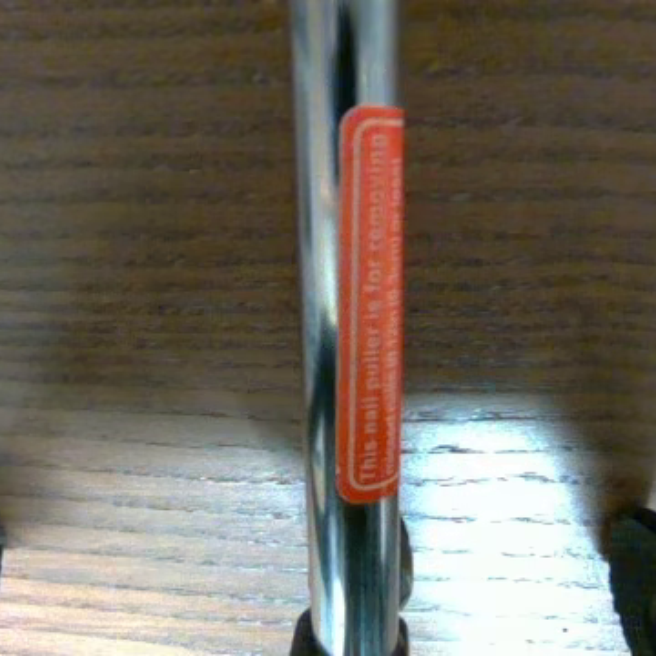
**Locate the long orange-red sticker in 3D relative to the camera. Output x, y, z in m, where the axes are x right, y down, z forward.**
0.004, -0.017, 0.050

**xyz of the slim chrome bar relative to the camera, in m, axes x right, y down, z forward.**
0.002, 0.022, 0.061

